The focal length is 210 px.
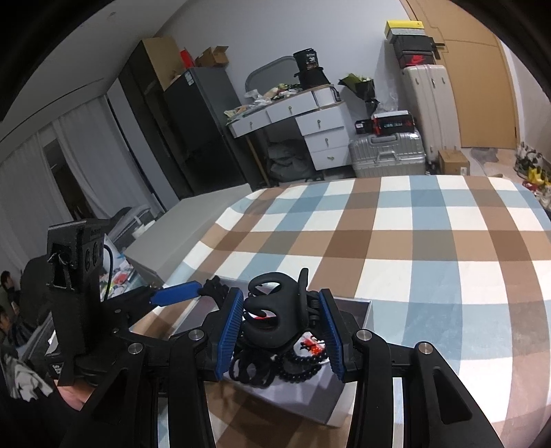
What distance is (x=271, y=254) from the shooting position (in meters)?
0.36

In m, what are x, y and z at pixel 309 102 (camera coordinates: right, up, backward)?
(0.201, 0.962, -1.266)

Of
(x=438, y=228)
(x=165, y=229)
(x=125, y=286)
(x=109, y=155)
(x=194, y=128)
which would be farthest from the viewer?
(x=109, y=155)

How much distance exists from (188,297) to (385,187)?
0.40 m

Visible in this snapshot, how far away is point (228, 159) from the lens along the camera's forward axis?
1871mm

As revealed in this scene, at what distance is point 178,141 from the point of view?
79.87 inches

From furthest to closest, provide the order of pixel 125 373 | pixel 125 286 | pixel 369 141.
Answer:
pixel 369 141, pixel 125 286, pixel 125 373

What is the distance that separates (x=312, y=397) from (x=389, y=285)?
0.15m

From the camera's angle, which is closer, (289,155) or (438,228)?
(438,228)

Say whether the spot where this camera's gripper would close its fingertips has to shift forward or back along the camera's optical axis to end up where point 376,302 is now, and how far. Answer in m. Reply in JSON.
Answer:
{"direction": "forward", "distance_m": 0.081}

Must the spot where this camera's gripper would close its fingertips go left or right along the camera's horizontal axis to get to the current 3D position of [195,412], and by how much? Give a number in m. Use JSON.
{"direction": "left", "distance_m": 0.025}

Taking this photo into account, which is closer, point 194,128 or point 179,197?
point 194,128

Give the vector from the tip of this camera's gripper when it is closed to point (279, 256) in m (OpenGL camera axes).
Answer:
(-0.003, 0.007, -0.215)

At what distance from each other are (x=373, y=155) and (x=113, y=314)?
1346 millimetres

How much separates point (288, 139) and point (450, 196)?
1.86m

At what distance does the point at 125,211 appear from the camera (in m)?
1.70

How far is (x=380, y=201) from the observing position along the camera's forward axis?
14.22 inches

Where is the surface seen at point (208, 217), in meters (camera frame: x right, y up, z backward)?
(-0.176, 0.050, -0.493)

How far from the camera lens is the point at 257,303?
115 millimetres

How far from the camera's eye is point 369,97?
1.28m

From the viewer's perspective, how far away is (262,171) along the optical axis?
1.99 m

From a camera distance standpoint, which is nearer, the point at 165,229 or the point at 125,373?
the point at 125,373

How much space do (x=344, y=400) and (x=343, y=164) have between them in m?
1.62

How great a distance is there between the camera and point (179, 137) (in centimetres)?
198.7

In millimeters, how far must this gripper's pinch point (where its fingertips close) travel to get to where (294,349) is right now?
89

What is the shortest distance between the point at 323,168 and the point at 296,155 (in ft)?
1.05

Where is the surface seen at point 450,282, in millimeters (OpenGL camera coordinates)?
(192, -49, -180)
